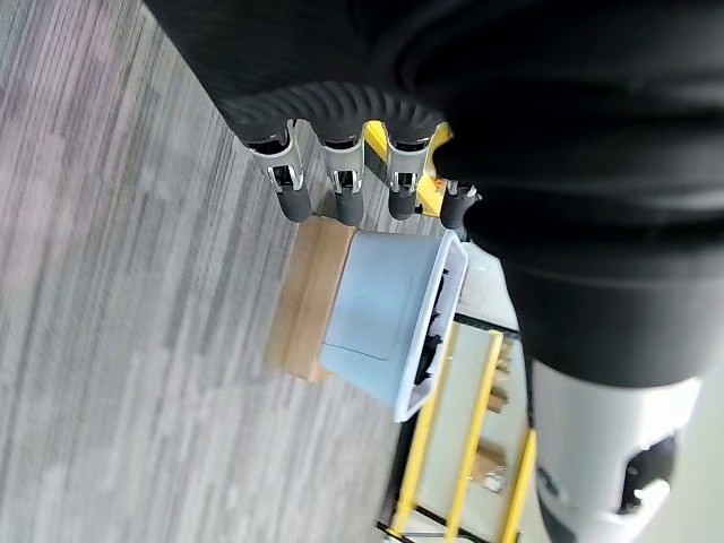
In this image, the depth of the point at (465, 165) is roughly 61 mm.
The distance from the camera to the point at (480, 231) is 65 mm.
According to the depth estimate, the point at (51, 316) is 511 mm from the camera.
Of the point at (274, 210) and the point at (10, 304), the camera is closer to the point at (10, 304).
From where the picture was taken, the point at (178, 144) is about 600 mm away.
